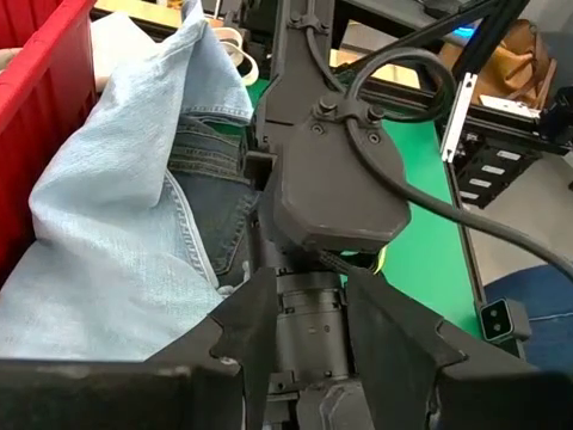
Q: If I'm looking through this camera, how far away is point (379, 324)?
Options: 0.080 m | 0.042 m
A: 0.080 m
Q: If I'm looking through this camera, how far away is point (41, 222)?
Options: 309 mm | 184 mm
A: 309 mm
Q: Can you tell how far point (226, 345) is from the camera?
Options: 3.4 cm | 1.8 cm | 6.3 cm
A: 6.3 cm
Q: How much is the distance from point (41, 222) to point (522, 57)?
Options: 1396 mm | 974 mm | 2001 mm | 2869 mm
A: 1396 mm
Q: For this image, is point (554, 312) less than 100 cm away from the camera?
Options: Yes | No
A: Yes
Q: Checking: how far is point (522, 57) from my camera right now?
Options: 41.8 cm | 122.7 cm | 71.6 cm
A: 122.7 cm
